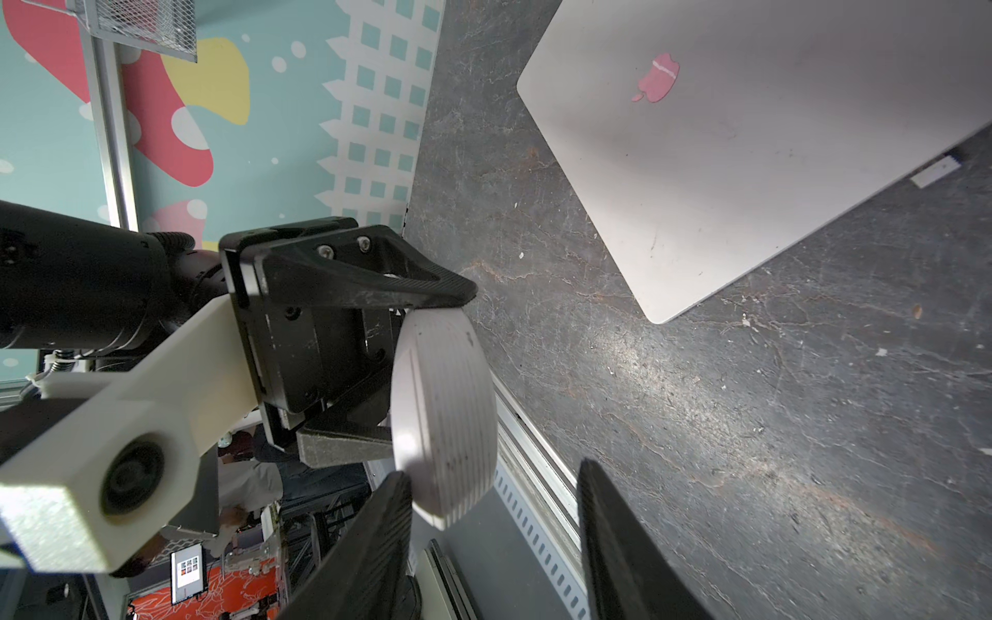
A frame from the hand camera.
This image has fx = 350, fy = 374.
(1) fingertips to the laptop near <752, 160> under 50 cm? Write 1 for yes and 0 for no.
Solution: 1
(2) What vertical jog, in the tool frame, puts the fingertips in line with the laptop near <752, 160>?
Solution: up 6.2 cm
